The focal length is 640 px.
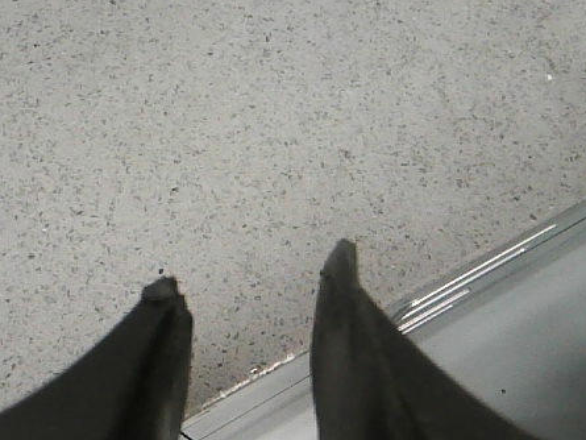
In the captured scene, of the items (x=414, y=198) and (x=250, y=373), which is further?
(x=414, y=198)

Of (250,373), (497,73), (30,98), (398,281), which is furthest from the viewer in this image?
(497,73)

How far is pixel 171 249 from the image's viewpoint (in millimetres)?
307

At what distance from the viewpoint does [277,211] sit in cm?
31.8

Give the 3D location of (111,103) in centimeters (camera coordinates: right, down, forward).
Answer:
(-9.6, -6.1, 33.3)

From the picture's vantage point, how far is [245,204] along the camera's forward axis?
31.8 centimetres

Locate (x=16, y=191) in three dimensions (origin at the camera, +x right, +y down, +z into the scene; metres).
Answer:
(-0.135, -0.014, 0.311)

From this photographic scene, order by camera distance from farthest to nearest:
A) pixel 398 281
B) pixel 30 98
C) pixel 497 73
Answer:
pixel 497 73 > pixel 30 98 > pixel 398 281

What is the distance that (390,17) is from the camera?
36.5 cm

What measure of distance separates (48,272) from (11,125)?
0.083 m

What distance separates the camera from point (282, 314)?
30.0 cm

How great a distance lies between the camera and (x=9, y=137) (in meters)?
0.322

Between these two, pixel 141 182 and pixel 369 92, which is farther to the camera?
pixel 369 92

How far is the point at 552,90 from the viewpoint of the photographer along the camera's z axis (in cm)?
35.5

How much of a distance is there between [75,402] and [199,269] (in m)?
0.229

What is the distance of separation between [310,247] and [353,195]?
0.116 feet

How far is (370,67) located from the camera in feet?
1.156

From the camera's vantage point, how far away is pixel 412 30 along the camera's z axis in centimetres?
36.3

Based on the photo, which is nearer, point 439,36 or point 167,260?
point 167,260

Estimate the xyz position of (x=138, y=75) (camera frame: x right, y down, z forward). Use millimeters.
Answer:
(-83, -77, 340)

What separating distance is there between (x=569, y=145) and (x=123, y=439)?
322 mm

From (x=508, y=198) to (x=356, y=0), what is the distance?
141 millimetres

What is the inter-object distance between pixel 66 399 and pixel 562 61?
0.353 metres
